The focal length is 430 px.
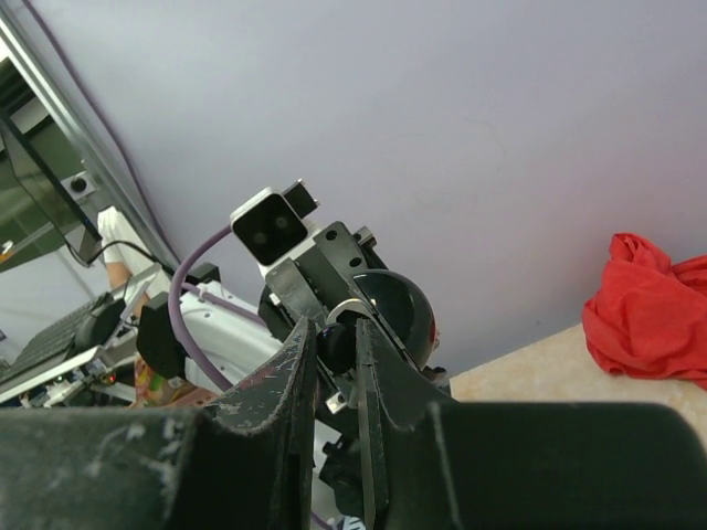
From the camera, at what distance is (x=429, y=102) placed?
62.9cm

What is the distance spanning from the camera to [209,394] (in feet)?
2.670

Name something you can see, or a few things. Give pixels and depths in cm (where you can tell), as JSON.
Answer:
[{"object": "tiny black earbud", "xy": [337, 345], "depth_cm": 13.3}, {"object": "case", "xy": [400, 315]}]

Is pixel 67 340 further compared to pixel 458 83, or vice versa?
pixel 67 340

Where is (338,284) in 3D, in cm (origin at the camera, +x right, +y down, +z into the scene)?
(-0.8, 0.9, 25.0)

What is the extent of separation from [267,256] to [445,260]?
1.491ft

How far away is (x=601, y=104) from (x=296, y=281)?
22.26 inches

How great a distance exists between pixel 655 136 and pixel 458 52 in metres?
0.304

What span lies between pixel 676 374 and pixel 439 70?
0.487m

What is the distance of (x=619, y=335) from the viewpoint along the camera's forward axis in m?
0.534

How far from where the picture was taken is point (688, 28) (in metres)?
0.562

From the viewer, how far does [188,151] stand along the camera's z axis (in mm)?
697

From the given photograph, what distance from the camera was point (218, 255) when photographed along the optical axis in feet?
2.539

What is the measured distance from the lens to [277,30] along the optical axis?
61.9 centimetres

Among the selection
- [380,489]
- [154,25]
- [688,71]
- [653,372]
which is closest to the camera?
[380,489]

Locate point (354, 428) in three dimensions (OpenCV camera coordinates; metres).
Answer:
(0.001, 0.140, 0.378)

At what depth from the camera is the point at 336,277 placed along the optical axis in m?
0.253

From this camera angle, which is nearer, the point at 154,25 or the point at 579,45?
the point at 579,45
